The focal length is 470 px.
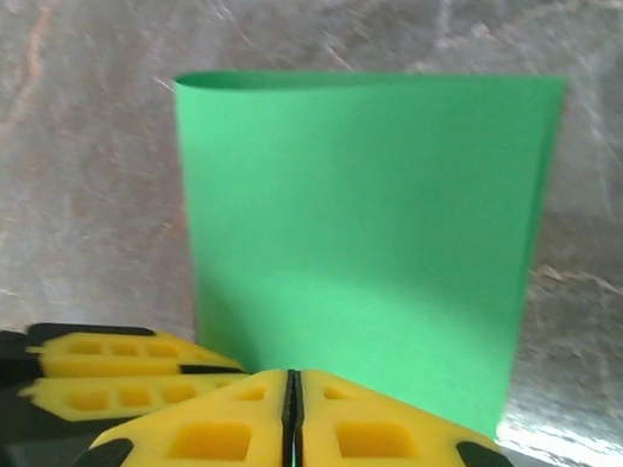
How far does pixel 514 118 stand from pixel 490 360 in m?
0.052

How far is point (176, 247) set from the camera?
161 mm

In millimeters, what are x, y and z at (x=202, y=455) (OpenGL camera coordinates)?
(-17, -35, -73)

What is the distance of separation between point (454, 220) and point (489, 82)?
2.9cm

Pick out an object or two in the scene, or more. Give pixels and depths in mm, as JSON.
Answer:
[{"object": "paper", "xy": [367, 219], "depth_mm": 112}]

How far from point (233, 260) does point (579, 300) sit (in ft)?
0.300

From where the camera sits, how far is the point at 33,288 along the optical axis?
0.782ft

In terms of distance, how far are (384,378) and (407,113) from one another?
0.066m

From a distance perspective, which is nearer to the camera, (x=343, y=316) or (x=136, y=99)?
(x=343, y=316)

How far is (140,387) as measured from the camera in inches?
4.84

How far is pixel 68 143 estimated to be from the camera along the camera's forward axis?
7.50 inches

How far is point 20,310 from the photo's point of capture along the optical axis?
0.836ft

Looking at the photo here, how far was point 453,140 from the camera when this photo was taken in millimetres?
97

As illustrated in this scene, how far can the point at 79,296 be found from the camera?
0.690 feet

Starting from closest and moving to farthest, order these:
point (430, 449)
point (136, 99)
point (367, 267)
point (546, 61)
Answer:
point (430, 449), point (546, 61), point (367, 267), point (136, 99)

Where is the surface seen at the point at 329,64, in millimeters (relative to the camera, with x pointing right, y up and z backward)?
(4, 41, -112)

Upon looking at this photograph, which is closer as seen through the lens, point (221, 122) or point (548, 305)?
point (548, 305)

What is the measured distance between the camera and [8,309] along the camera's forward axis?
0.264 meters
